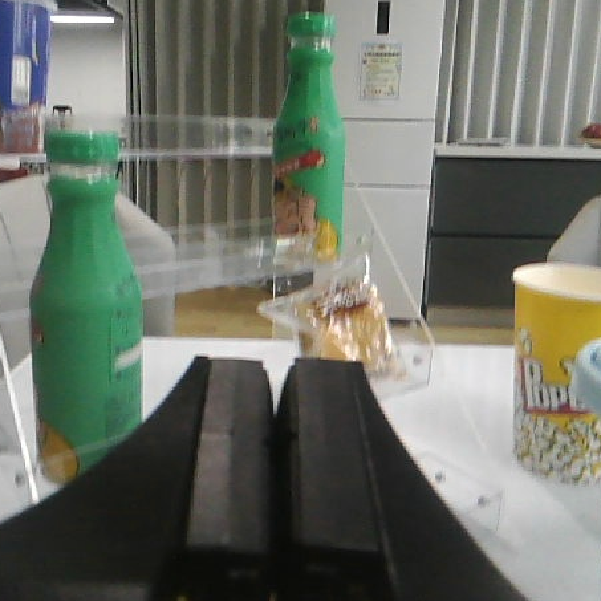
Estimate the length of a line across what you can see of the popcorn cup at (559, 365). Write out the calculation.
True size ≈ 20.4 cm
Edge pixels: (529, 469), (589, 267)
Size in the image = sqrt((589 - 529)^2 + (469 - 267)^2) = 211 px
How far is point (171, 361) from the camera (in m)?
0.874
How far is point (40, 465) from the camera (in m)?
0.401
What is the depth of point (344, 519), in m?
0.073
